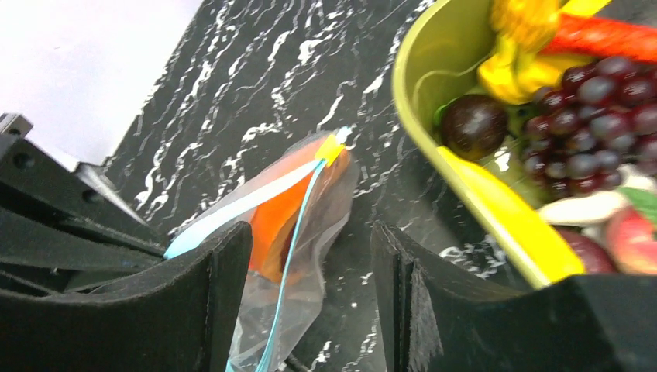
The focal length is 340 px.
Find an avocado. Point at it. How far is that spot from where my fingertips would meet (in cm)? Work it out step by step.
Where the fingertips would meet: at (310, 228), depth ≈ 14.9 cm
Avocado: at (472, 116), depth ≈ 30.6 cm
Forward = object depth - fingertip depth = 30.6 - 14.9 = 15.7 cm
Right of the fingertips ≈ 14.0 cm
Down from the fingertips ≈ -8.4 cm
Straight-line distance = √(forward² + right² + down²) = √(15.7² + 14.0² + (-8.4)²) = 22.7 cm
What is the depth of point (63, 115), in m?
0.558
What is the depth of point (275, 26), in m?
0.522
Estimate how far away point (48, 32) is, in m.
0.488
